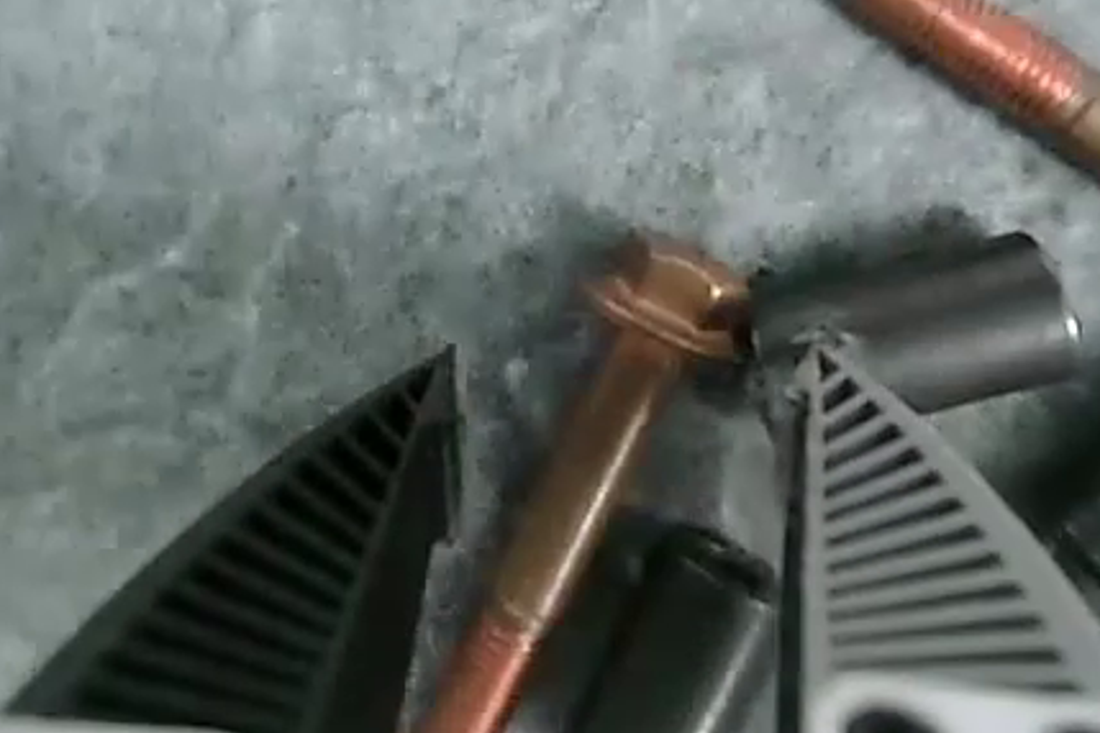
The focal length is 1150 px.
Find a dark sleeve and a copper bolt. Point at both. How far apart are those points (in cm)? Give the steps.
Dark sleeve: pixel (662, 685), depth: about 11.7 cm
Copper bolt: pixel (593, 465), depth: about 11.8 cm
Gap in the image plane: about 2.3 cm
Depth gap = 11.8 - 11.7 = 0.1 cm
Total distance = sqrt(gap in the image plane^2 + depth gap^2) = sqrt(2.3^2 + 0.1^2) = 2.3 cm
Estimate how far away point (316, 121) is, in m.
0.118
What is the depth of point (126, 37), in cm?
11.7
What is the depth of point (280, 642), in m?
0.089
